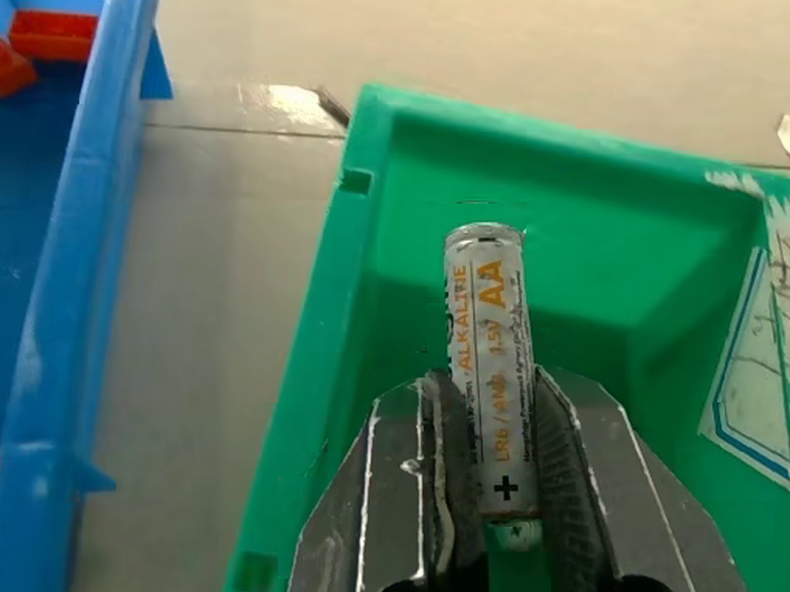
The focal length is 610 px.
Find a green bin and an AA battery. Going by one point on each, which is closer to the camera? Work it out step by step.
Green bin: at (613, 235), depth ≈ 17.5 cm
AA battery: at (483, 353), depth ≈ 9.4 cm
Comparison: 9.4 < 17.5
Closer to the camera: AA battery
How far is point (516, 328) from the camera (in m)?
0.096
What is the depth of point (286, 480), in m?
0.110
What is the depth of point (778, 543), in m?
0.128
